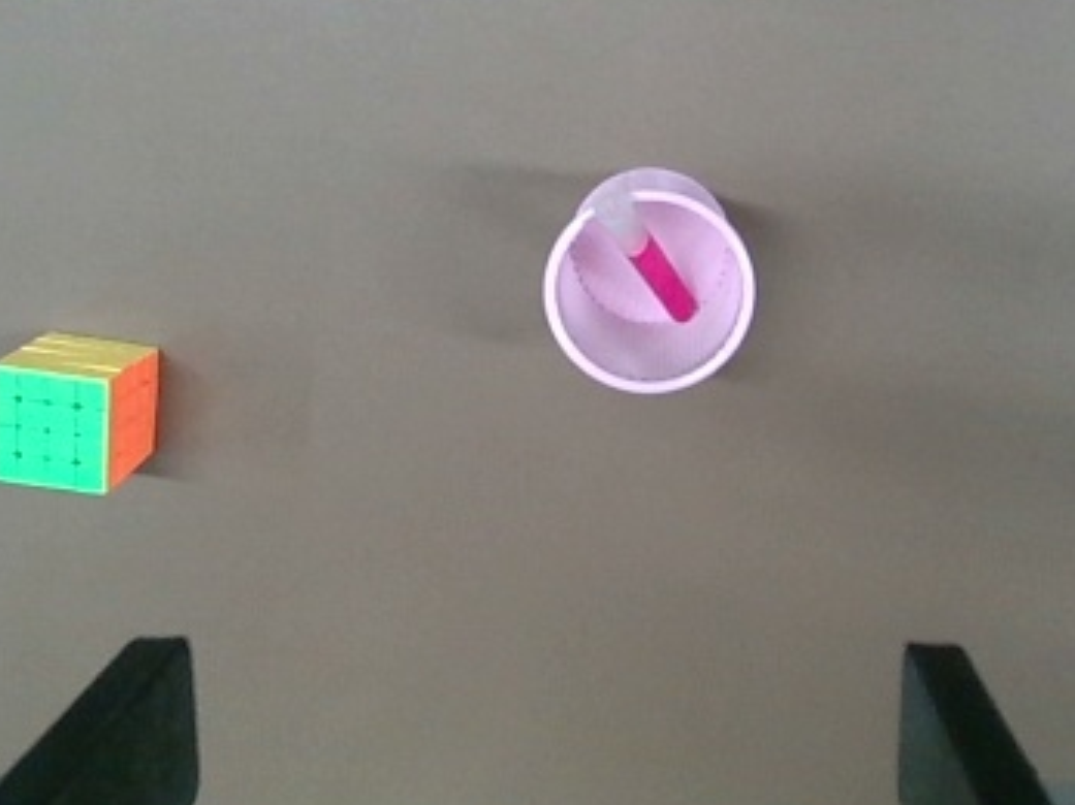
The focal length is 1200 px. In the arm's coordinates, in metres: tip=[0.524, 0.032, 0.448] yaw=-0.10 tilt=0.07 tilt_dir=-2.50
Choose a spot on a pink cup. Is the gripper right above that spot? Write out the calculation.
Pink cup: at (611, 326)
Going straight down, the gripper lands at: (650, 278)
Error right in the image ≈ -0.021 m
Error up in the image ≈ -0.030 m
Image right, in the arm's axes = (cos(yaw), sin(yaw)) = (cos(-0.10), sin(-0.10)) = (0.995, -0.100)
Image up, in the arm's axes = (-sin(yaw), cos(yaw)) = (0.100, 0.995)
Move = error right * image right + error up * image up = -0.021 * (0.995, -0.100) + (-0.030) * (0.100, 0.995) = (-0.024, -0.028) m
Target = tip + move = (0.524, 0.032) + (-0.024, -0.028) = (0.500, 0.004) m
Distance to move = sqrt((-0.024)^2 + (-0.028)^2) = 0.037 m
Lined up (within 0.02 m)? 0.037 >= 0.02, so no
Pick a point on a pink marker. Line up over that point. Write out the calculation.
Pink marker: at (611, 205)
Going straight down, the gripper lands at: (650, 278)
Error right in the image ≈ -0.015 m
Error up in the image ≈ 0.037 m
Image right, in the arm's axes = (cos(yaw), sin(yaw)) = (cos(-0.10), sin(-0.10)) = (0.995, -0.100)
Image up, in the arm's axes = (-sin(yaw), cos(yaw)) = (0.100, 0.995)
Move = error right * image right + error up * image up = -0.015 * (0.995, -0.100) + 0.037 * (0.100, 0.995) = (-0.011, 0.038) m
Target = tip + move = (0.524, 0.032) + (-0.011, 0.038) = (0.513, 0.070) m
Distance to move = sqrt((-0.011)^2 + 0.038^2) = 0.040 m
Lined up before moving (within 0.02 m)? 0.040 >= 0.02, so no
